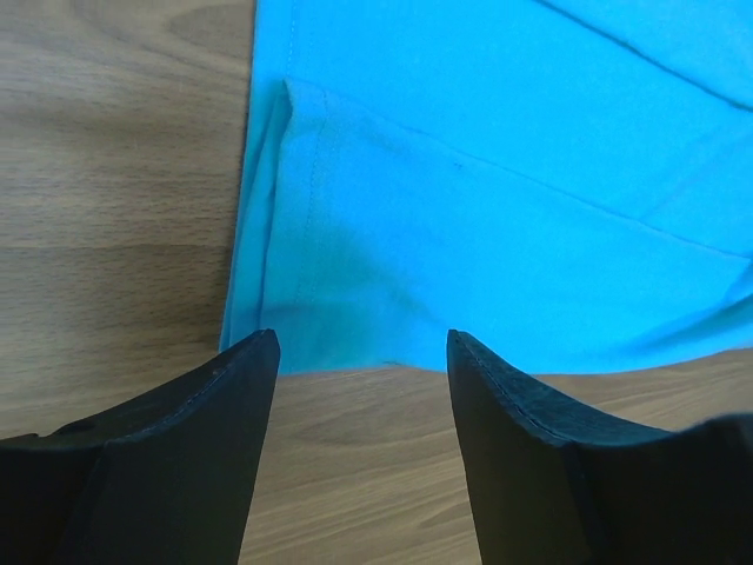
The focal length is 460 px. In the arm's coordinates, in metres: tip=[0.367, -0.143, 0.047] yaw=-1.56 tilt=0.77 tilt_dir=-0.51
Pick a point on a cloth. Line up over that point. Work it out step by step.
Cloth: at (490, 170)
Where the gripper would land: (330, 314)
Gap right in the picture ≈ 0.071 m
Gap up in the picture ≈ 0.053 m
Picture right, in the arm's axes = (cos(yaw), sin(yaw)) = (cos(-1.56), sin(-1.56)) = (0.011, -1.000)
Picture up, in the arm's axes = (-sin(yaw), cos(yaw)) = (1.000, 0.011)
Move = gap right * picture right + gap up * picture up = 0.071 * (0.011, -1.000) + 0.053 * (1.000, 0.011) = (0.054, -0.070) m
New position = tip + move = (0.367, -0.143) + (0.054, -0.070) = (0.421, -0.213) m
Distance to move = sqrt(0.054^2 + (-0.070)^2) = 0.088 m
Lined up before moving (within 0.02 m)? 0.088 >= 0.02, so no
